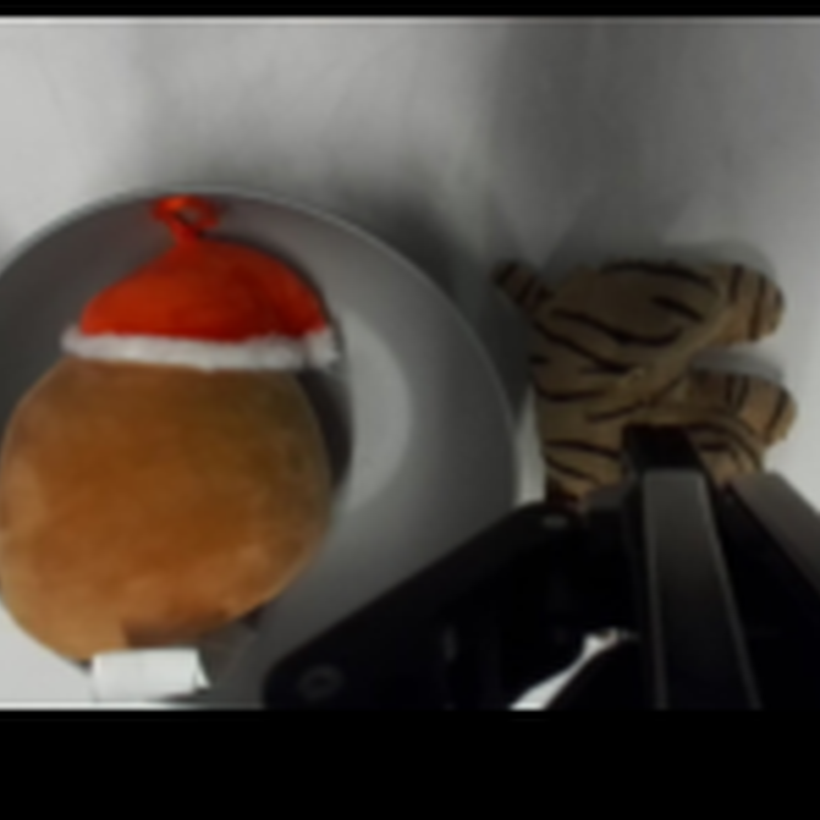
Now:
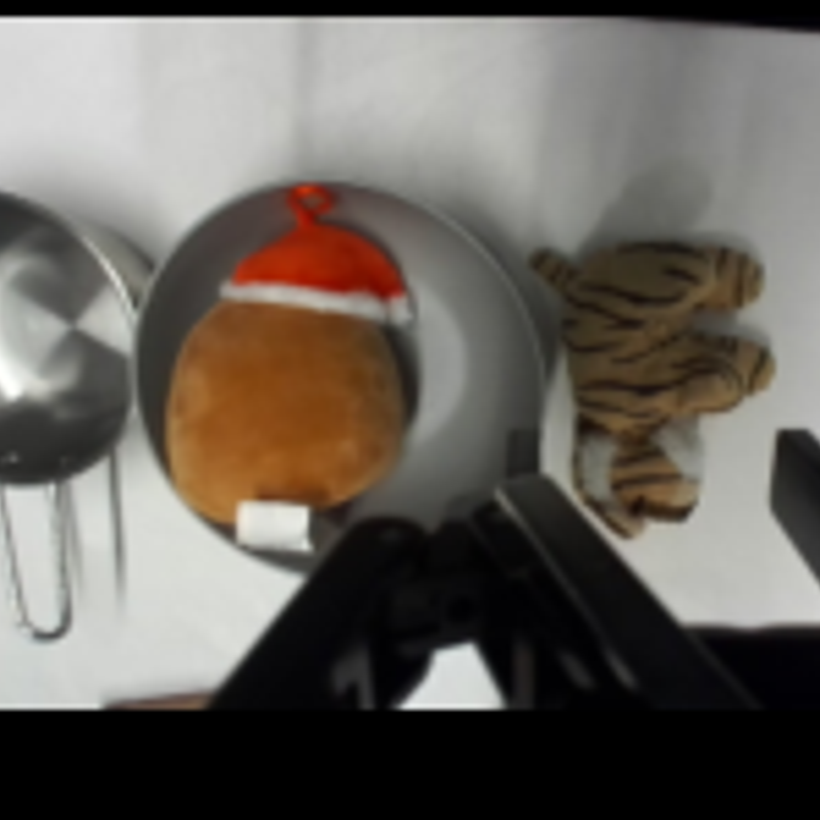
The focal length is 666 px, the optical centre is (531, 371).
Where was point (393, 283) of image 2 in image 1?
[311, 315]
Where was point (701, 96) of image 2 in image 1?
[709, 69]
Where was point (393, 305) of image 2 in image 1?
[312, 344]
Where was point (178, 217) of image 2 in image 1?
[12, 225]
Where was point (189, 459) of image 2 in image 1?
[22, 589]
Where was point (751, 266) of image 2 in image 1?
[770, 292]
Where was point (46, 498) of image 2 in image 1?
out of view
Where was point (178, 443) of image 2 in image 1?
[6, 565]
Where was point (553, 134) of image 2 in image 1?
[518, 118]
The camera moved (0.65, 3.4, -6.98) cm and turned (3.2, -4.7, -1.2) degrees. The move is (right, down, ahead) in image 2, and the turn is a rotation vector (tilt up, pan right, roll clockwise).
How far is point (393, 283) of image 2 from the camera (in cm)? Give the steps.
Same point in image 1: (311, 315)
Lens distortion: small
With the camera's turn undone = (311, 315) rotated by (-3.2, 4.7, 1.2) degrees = (372, 349)
Disparity in y = 349 − 283 = 66 px
Pixels from centre = 349 − 371 = -22 px
Depth = (focal length × move down − pixels from centre × move ahead) ÷ disparity = (666 × 3.4 − (-22) × (-6.98)) ÷ 66 = (2264.4 − 153.56) ÷ 66 = 2110.84 ÷ 66 = 32.0 cm
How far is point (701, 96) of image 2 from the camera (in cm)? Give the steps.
Same point in image 1: (709, 69)
Lens distortion: small
With the camera's turn undone = (709, 69) rotated by (-3.2, 4.7, 1.2) degrees = (770, 110)
Disparity in x = 770 − 701 = 69 px
Pixels from centre = 770 − 531 = 239 px
Depth = (focal length × move right − pixels from centre × move ahead) ÷ disparity = (666 × 0.65 − 239 × (-6.98)) ÷ 69 = (432.9 − (-1668.22)) ÷ 69 = 2101.12 ÷ 69 = 30.5 cm
